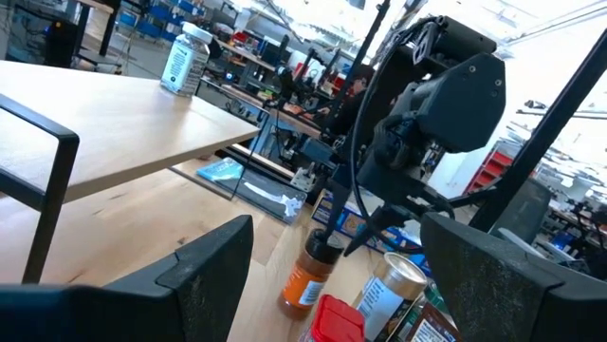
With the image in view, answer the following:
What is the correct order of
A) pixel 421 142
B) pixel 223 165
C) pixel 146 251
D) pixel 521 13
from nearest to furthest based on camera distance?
pixel 421 142 → pixel 146 251 → pixel 223 165 → pixel 521 13

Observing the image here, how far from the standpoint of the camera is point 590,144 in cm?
385.6

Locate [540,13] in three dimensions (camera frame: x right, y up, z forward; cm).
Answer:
(266.2, 181.7, 345.1)

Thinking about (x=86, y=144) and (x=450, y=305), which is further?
(x=86, y=144)

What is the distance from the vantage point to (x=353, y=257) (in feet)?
1.96

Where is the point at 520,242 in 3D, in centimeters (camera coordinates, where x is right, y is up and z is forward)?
(119.7, -38.2, 169.7)

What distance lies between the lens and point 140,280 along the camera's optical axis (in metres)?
0.06

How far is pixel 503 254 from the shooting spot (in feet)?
0.23

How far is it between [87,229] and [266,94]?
7.706 ft

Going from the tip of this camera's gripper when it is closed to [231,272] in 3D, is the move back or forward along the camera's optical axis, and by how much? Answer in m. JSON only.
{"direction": "back", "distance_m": 0.022}

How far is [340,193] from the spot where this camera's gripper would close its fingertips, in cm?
22.6

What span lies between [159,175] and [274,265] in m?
0.27

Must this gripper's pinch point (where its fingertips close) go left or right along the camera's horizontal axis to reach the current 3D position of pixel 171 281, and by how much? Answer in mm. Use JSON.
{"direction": "left", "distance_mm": 37}

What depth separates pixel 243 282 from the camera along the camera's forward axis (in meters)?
0.10

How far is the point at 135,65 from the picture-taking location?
158.65 inches

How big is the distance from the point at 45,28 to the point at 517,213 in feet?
14.23

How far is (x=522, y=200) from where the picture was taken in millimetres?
2144

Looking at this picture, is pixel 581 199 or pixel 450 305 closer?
pixel 450 305

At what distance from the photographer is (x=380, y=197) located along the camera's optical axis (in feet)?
0.91

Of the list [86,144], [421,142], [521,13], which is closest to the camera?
[86,144]

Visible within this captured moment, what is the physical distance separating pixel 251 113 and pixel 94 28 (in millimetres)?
2693

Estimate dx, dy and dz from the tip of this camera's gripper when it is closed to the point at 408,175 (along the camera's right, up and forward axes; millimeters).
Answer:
(81, 18, 162)

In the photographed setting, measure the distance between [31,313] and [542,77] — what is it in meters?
4.89

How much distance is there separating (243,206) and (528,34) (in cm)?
462.0

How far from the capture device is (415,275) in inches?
14.52

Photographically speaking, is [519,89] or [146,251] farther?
[519,89]

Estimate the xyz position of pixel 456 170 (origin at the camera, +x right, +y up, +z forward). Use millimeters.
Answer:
(2093, 50, 4241)
